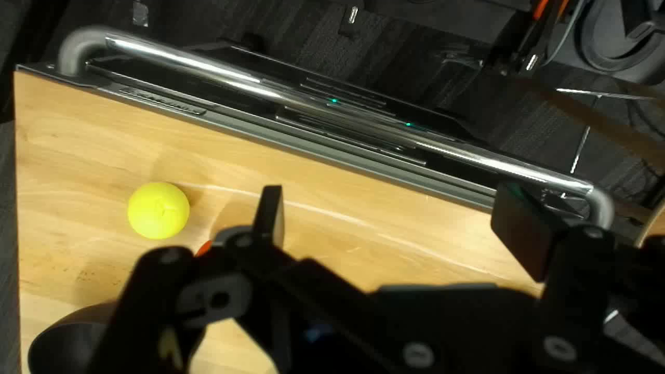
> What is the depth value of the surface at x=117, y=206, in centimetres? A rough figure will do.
44 centimetres.
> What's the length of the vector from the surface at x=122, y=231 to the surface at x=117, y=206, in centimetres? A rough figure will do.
3 centimetres.
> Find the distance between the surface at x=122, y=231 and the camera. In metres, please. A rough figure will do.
0.45 metres.
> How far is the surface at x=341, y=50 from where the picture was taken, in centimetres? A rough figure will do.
116 centimetres.
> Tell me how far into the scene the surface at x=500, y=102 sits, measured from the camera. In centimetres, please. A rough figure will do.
120 centimetres.
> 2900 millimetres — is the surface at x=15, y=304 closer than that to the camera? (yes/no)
Yes.
